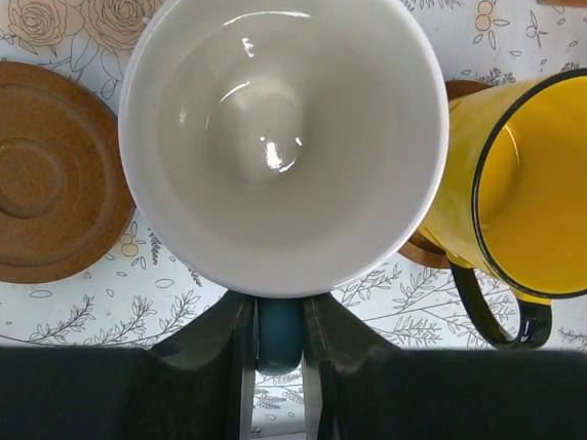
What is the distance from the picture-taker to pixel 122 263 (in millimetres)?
220

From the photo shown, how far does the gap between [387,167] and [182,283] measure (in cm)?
15.2

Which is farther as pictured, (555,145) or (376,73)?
(555,145)

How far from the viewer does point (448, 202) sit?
162 mm

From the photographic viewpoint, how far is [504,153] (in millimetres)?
233

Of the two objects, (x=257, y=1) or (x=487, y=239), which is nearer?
(x=257, y=1)

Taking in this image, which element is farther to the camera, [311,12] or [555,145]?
[555,145]

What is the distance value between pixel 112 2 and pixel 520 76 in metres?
0.231

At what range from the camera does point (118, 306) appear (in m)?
0.224

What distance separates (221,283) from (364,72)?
72 mm

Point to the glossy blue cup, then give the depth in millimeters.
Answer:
(280,127), 141 millimeters

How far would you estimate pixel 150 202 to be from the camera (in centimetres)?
9.7

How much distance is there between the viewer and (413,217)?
0.107 meters

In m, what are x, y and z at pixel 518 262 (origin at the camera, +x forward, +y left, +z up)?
(0.183, -0.104, -0.019)

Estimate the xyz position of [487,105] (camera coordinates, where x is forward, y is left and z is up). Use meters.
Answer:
(0.155, -0.075, 0.044)

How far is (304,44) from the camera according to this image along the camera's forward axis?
118 mm

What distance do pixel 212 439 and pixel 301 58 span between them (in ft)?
0.347

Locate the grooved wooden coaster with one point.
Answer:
(30, 173)

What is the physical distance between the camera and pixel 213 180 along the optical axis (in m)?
0.128
